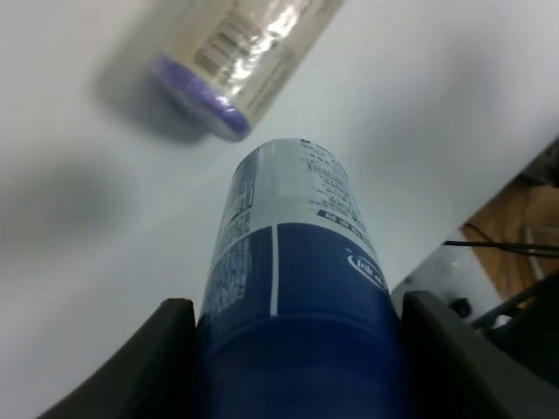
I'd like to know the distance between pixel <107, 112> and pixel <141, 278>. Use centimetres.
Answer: Close to 10.0 cm.
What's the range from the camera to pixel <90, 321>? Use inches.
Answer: 12.4 in from the camera.
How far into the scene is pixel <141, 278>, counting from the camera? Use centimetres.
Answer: About 32.5 cm from the camera.
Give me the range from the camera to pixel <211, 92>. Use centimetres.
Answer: Depth: 26.5 cm.
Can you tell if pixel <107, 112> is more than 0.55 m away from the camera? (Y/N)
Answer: N.
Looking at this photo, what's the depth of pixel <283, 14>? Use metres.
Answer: Depth: 0.275 m.
